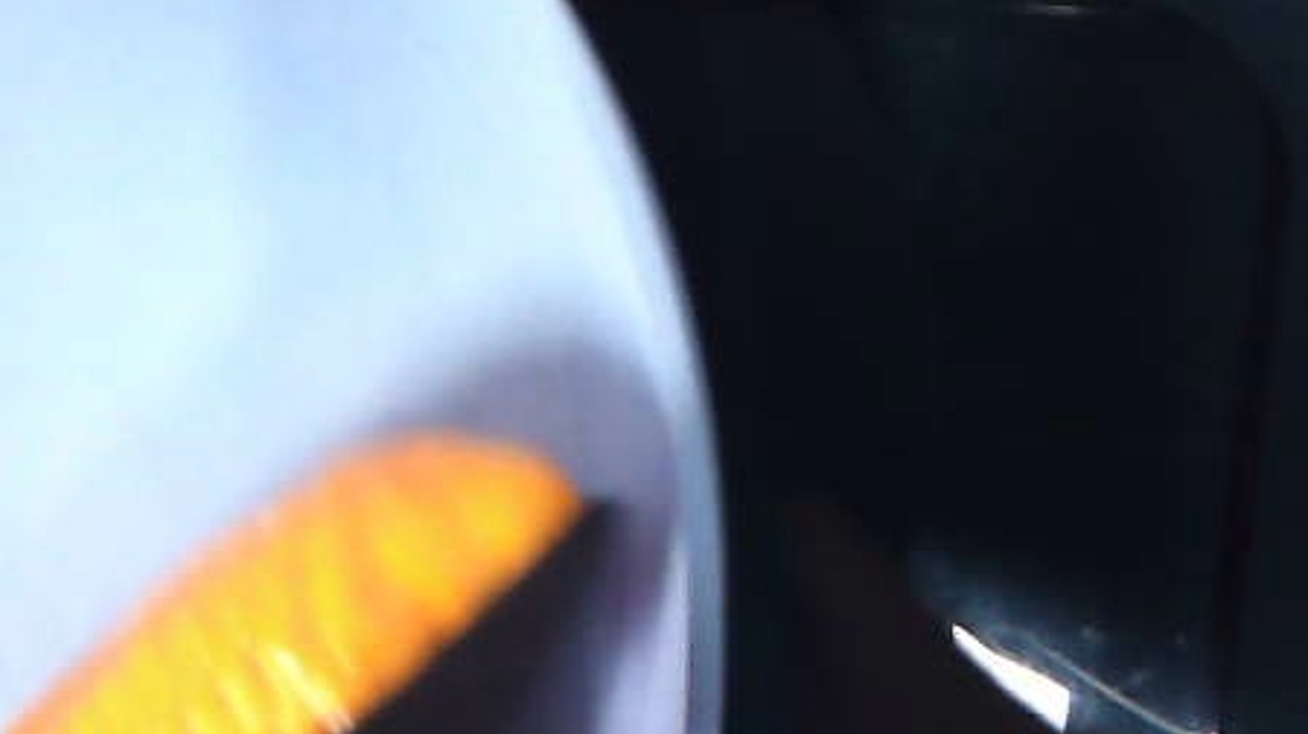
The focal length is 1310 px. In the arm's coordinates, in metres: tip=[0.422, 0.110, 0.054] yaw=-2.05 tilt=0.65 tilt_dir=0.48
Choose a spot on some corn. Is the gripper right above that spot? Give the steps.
Corn: pixel (243, 665)
Going straight down, the gripper lands at: (709, 535)
Gap right in the image ≈ -0.029 m
Gap up in the image ≈ -0.009 m
Image right, in the arm's axes = (cos(yaw), sin(yaw)) = (cos(-2.05), sin(-2.05)) = (-0.461, -0.887)
Image up, in the arm's axes = (-sin(yaw), cos(yaw)) = (0.887, -0.461)
Move = gap right × image right + gap up × image up = -0.029 × (-0.461, -0.887) + (-0.009) × (0.887, -0.461) = (0.005, 0.030) m
Goal = tip + move = (0.422, 0.110) + (0.005, 0.030) = (0.427, 0.140) m
Length of the move = √(0.005² + 0.030²) = 0.030 m
Lined up (within 0.02 m)? 0.030 ≥ 0.02, so no
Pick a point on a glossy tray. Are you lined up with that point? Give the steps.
Glossy tray: pixel (1056, 345)
Going straight down, the gripper lands at: (709, 535)
Gap right in the image ≈ 0.028 m
Gap up in the image ≈ 0.018 m
Image right, in the arm's axes = (cos(yaw), sin(yaw)) = (cos(-2.05), sin(-2.05)) = (-0.461, -0.887)
Image up, in the arm's axes = (-sin(yaw), cos(yaw)) = (0.887, -0.461)
Move = gap right × image right + gap up × image up = 0.028 × (-0.461, -0.887) + 0.018 × (0.887, -0.461) = (0.003, -0.033) m
Goal = tip + move = (0.422, 0.110) + (0.003, -0.033) = (0.425, 0.077) m
Length of the move = √(0.003² + (-0.033)²) = 0.033 m
Lined up (within 0.02 m)? 0.033 ≥ 0.02, so no
